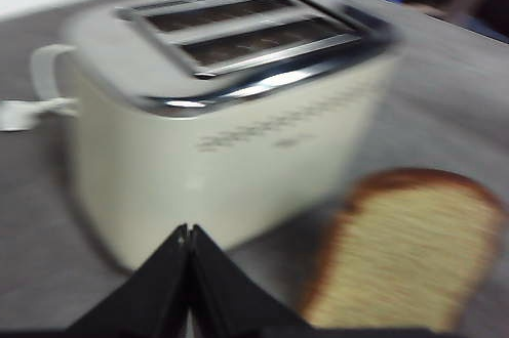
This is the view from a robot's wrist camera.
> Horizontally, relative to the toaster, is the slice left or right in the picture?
right
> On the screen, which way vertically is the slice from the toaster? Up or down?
down
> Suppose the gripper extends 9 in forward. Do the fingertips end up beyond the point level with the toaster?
yes
